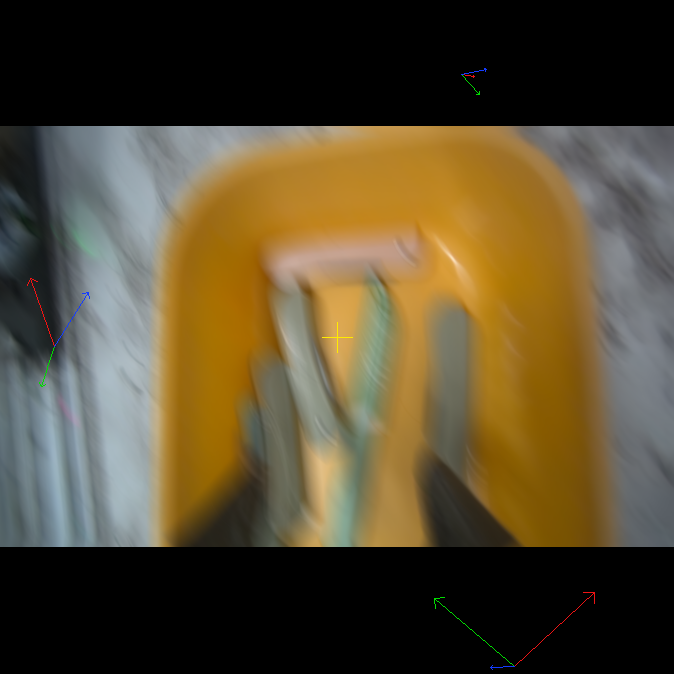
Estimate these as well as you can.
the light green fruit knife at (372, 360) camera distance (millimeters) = 140
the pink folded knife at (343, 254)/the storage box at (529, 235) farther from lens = pink folded knife
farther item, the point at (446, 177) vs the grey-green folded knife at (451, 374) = grey-green folded knife at (451, 374)
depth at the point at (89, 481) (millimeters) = 173
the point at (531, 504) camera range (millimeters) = 104
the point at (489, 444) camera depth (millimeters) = 128
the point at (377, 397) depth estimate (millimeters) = 140
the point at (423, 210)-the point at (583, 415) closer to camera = point at (583, 415)
